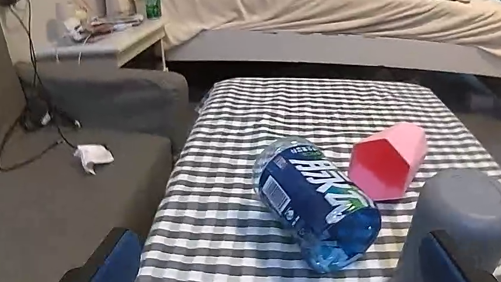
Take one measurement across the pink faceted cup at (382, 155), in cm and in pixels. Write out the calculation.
Physical size ≈ 6.3 cm
Edges: (358, 142), (416, 174)
Apparent size = √((416 − 358)² + (174 − 142)²) = 66 px
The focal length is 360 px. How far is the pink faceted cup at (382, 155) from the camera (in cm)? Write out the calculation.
Distance from the camera = focal length × physical size / apparent size = 360 × 6.3 / 66 = 34.4 cm
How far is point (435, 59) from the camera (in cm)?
149.7
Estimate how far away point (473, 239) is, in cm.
17.0
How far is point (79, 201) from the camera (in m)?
0.618
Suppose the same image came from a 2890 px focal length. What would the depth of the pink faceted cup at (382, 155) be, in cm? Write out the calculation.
Distance from the camera = focal length × physical size / apparent size = 2890 × 6.3 / 66 = 275.9 cm
